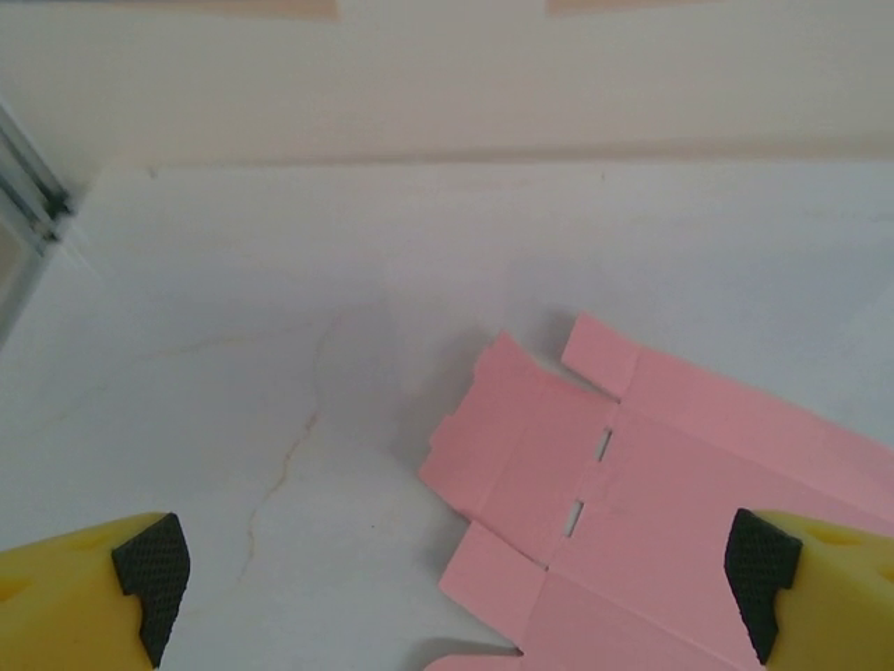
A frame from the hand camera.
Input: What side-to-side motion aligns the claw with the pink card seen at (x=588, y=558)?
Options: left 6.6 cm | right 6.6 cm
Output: right 6.6 cm
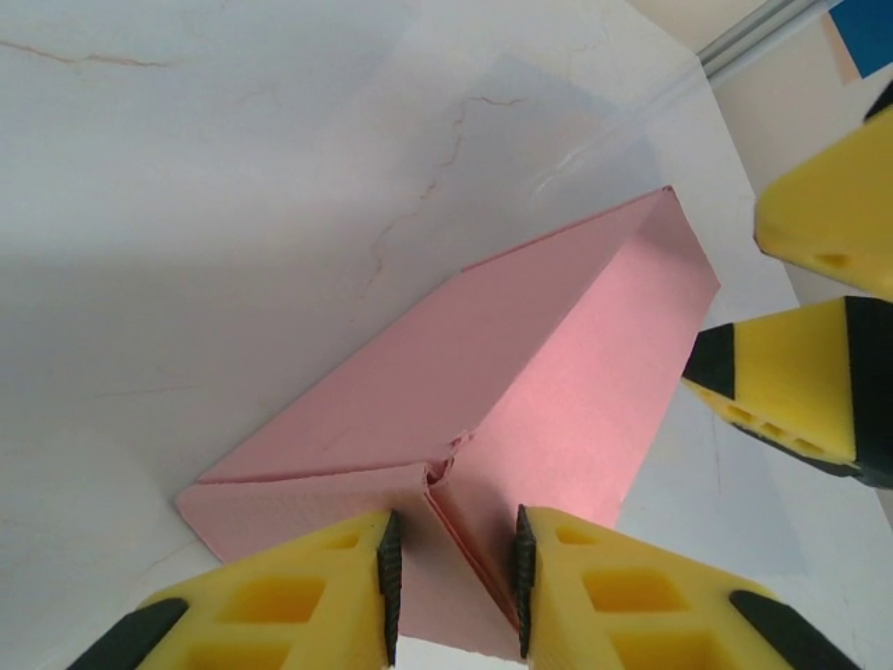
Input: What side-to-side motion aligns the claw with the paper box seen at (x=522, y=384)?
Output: right 1.3 cm
